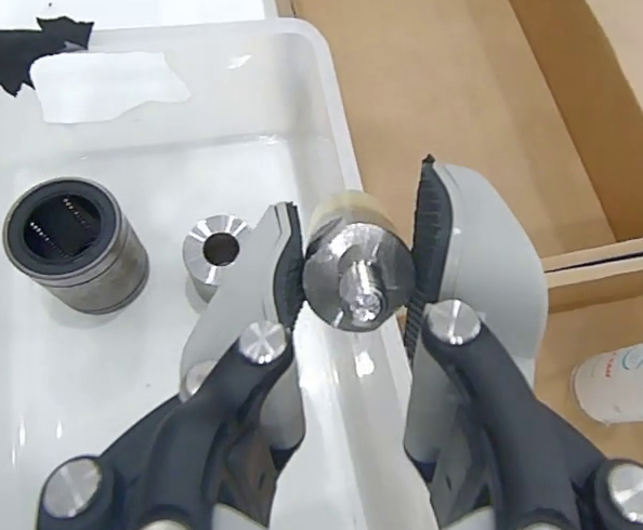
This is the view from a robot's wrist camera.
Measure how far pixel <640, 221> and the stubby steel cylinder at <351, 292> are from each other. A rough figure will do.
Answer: The estimated distance from the stubby steel cylinder at <351, 292> to pixel <640, 221> is 0.30 m.
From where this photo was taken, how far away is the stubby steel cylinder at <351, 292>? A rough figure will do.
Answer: In camera coordinates, the stubby steel cylinder at <351, 292> has a depth of 0.11 m.
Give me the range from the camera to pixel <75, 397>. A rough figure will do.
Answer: The range from the camera to pixel <75, 397> is 0.29 m.
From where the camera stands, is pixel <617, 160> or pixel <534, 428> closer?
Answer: Between pixel <617, 160> and pixel <534, 428>, the one more in the foreground is pixel <534, 428>.
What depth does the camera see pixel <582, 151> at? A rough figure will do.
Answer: In this image, the depth of pixel <582, 151> is roughly 0.36 m.
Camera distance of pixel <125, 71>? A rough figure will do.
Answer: The depth of pixel <125, 71> is 0.27 m.
